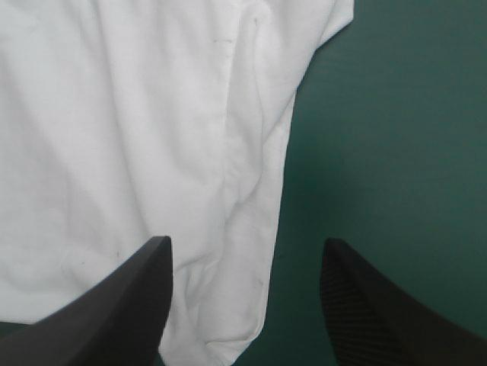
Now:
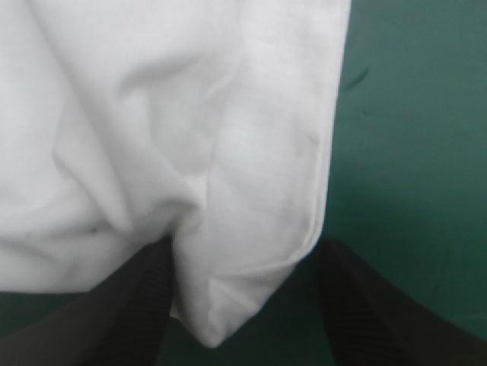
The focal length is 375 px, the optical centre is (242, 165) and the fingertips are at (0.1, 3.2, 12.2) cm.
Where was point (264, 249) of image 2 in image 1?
[236, 332]
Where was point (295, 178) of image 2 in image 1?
[252, 298]
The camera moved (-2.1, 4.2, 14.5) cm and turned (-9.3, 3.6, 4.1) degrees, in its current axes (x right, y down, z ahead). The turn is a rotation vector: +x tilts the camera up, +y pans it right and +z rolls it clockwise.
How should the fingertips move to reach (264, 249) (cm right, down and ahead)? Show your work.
Match in image 1: (236, 332)
Lens distortion: small
Without the rotation = (236, 332) rotated by (9.3, -3.6, -4.1) degrees = (223, 265)
Shift in x = 223 - 264 = -41 px
Pixels from centre = 223 - 242 = -19 px
Depth = (focal length * move right - pixels from centre * move ahead) / shift = (375 * (-2.1) - (-19) * 14.5) / (-41) = (-787.5 - (-275.5)) / (-41) = -512 / (-41) = 12.5 cm
Right of the camera = (x - centre x) * depth / focal length = (264 - 242) * 12.5 / 375 = 0.7 cm
Down from the camera = (y - centre y) * depth / focal length = (249 - 165) * 12.5 / 375 = 2.8 cm
Offset = (right, down, depth) - fingertips = (0.7, 2.8, 12.5) - (0.1, 3.2, 12.2) = (0.6, -0.4, 0.3) cm
Between the fingers? yes
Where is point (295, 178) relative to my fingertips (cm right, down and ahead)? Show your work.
Match in image 1: (252, 298)
Lens distortion: small
Without the rotation = (252, 298) rotated by (9.3, -3.6, -4.1) degrees = (235, 232)
Shift in x = 235 - 295 = -60 px
Pixels from centre = 235 - 242 = -7 px
Depth = (focal length * move right - pixels from centre * move ahead) / shift = (375 * (-2.1) - (-7) * 14.5) / (-60) = (-787.5 - (-101.5)) / (-60) = -686 / (-60) = 11.4 cm
Right of the camera = (x - centre x) * depth / focal length = (295 - 242) * 11.4 / 375 = 1.6 cm
Down from the camera = (y - centre y) * depth / focal length = (178 - 165) * 11.4 / 375 = 0.4 cm
Offset = (right, down, depth) - fingertips = (1.6, 0.4, 11.4) - (0.1, 3.2, 12.2) = (1.5, -2.8, -0.8) cm
Between the fingers? no
